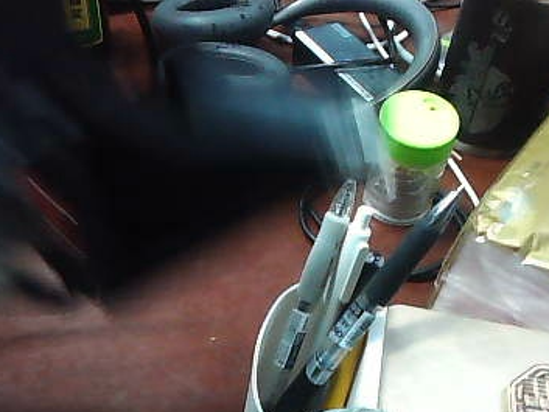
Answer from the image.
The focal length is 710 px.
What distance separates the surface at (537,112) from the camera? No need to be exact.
52 cm

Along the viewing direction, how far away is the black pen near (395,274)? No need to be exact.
28 cm

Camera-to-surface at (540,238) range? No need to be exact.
36 cm

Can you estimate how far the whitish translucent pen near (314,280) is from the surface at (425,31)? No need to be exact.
33 cm

